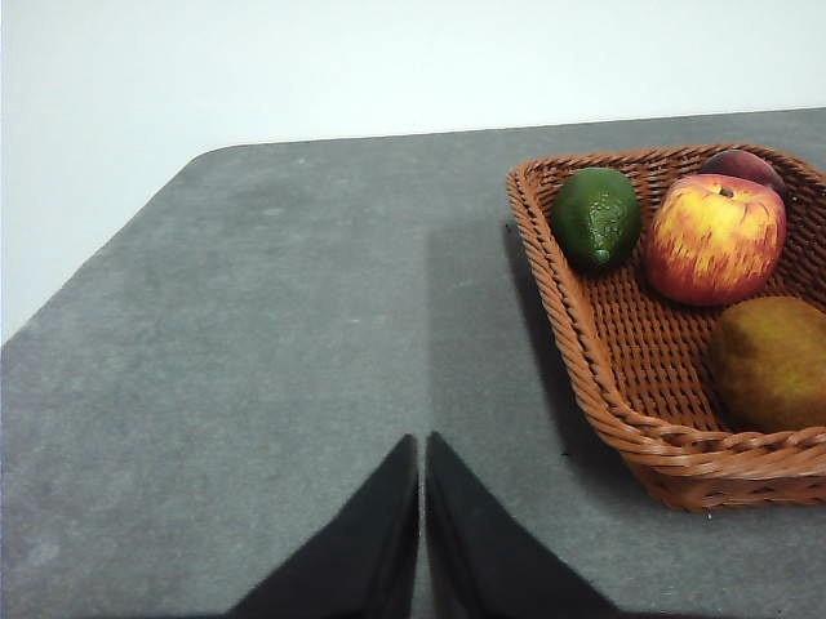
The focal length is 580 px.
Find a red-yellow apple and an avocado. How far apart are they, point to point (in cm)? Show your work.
Red-yellow apple: pixel (713, 237), depth ~ 30.4 cm
Avocado: pixel (596, 217), depth ~ 35.5 cm
Gap across the image ~ 4.8 cm
Depth gap = 35.5 - 30.4 = 5.1 cm
Total distance = sqrt(gap across the image**2 + depth gap**2) = sqrt(4.8**2 + 5.1**2) = 7.0 cm
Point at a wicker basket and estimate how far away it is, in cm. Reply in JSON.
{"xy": [607, 374], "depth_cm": 22.4}
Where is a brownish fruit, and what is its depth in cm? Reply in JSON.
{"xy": [773, 363], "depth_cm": 23.9}
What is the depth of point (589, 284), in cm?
37.0
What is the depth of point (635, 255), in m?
0.388
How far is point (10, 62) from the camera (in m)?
0.644
